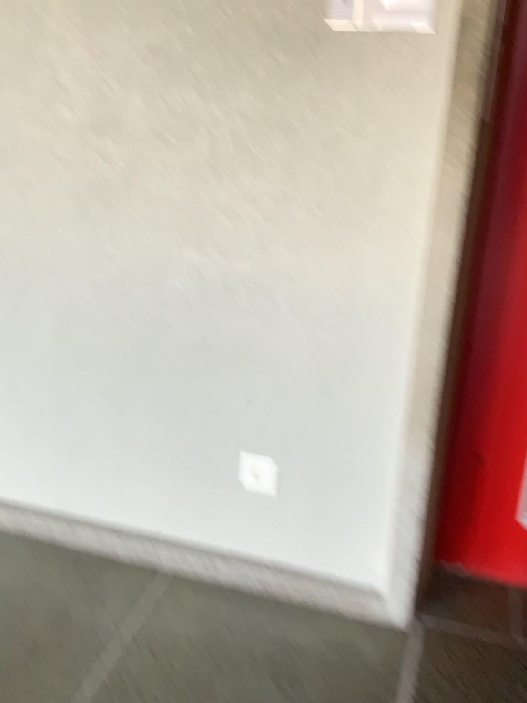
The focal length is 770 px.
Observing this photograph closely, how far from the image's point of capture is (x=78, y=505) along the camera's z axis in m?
2.21

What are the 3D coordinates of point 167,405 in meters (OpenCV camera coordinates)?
(-0.25, 0.14, 2.01)

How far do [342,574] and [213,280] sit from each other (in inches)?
32.7

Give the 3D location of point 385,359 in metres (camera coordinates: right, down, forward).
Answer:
(0.28, 0.02, 1.78)

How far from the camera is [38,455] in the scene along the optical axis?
2.20 meters

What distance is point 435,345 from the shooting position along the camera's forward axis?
1.70 m

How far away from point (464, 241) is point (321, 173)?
0.37 m

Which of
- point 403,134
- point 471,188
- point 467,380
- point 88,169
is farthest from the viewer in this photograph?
point 467,380

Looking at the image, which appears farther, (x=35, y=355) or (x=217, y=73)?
(x=35, y=355)

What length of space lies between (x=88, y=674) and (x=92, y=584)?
31 cm

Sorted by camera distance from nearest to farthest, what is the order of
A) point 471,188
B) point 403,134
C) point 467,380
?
point 403,134 → point 471,188 → point 467,380

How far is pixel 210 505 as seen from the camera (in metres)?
2.07

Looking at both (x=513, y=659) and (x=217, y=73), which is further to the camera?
(x=513, y=659)

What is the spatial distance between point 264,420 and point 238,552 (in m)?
0.40

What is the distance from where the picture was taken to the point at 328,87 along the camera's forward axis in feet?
5.29

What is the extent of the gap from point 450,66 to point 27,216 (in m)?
1.09

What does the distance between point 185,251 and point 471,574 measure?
1200mm

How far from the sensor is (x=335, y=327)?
5.88ft

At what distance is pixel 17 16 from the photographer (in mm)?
1769

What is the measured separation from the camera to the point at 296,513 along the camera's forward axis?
2.00 meters

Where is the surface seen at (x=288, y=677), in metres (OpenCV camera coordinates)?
(0.06, 0.75, 1.81)

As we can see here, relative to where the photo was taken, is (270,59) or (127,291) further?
(127,291)

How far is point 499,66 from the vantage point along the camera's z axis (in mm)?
1653
